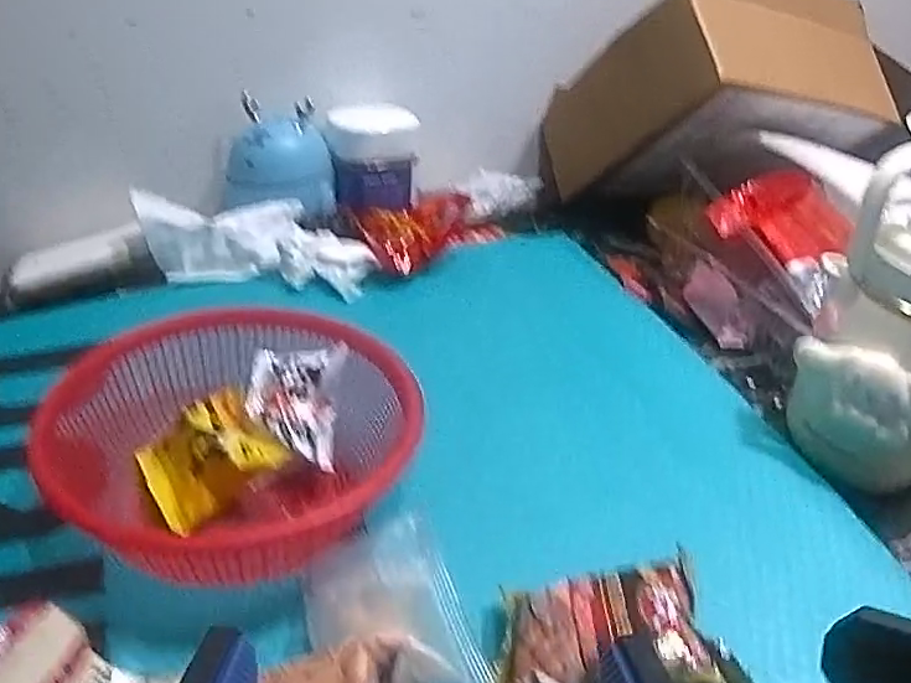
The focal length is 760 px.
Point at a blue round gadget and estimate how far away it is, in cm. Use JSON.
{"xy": [277, 171], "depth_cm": 53.0}
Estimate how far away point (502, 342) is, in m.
0.481
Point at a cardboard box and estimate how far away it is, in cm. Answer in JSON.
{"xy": [723, 72], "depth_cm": 44.6}
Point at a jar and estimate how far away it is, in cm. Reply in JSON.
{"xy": [376, 159], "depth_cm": 56.1}
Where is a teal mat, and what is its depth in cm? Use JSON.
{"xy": [549, 419], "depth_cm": 42.1}
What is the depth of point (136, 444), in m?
0.383
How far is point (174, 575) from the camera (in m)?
0.301
